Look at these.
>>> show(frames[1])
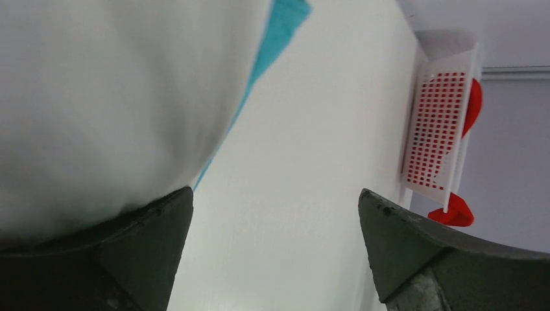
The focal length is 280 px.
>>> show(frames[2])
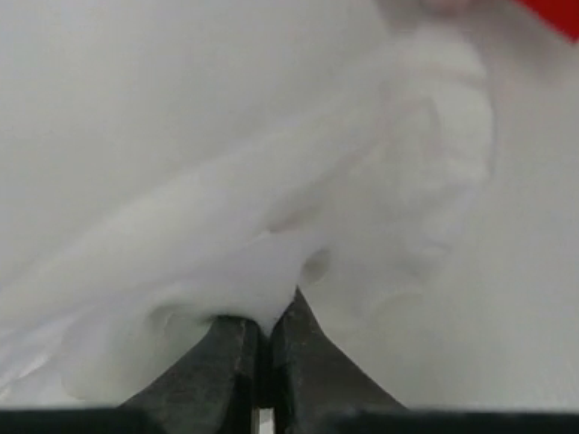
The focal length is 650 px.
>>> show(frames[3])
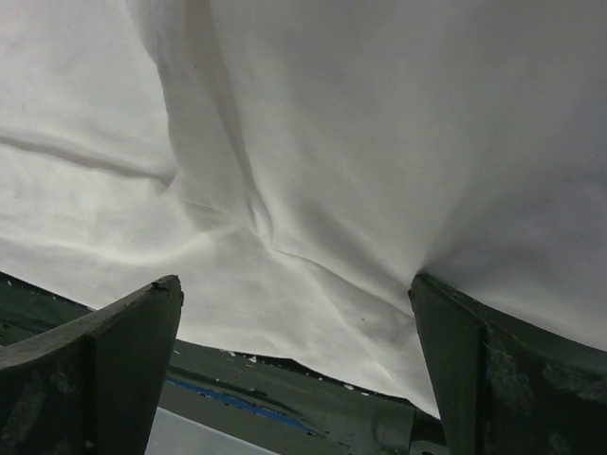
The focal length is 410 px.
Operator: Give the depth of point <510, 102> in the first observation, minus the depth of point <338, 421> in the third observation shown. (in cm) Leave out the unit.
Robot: 47.9
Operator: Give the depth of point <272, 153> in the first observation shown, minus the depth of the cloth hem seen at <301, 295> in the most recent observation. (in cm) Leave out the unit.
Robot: 6.8
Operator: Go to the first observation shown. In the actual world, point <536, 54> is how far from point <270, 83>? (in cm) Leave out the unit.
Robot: 70.1
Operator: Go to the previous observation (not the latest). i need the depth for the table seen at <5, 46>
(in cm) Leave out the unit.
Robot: 50.7
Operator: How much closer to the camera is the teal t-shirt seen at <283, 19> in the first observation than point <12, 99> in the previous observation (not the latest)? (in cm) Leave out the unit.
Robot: 26.5
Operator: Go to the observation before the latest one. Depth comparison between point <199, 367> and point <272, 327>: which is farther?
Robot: point <272, 327>
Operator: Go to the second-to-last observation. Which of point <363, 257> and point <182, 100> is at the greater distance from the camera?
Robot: point <182, 100>
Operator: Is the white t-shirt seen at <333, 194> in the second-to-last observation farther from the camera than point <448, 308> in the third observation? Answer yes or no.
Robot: yes
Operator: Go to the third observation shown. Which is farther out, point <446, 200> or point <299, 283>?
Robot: point <299, 283>
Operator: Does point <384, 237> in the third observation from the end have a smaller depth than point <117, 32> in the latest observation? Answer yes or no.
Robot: yes
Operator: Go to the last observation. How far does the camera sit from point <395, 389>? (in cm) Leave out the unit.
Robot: 19.4
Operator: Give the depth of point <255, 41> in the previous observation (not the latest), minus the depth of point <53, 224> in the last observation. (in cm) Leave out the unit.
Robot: 23.2
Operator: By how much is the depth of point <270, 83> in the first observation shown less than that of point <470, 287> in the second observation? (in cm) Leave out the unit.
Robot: 15.2
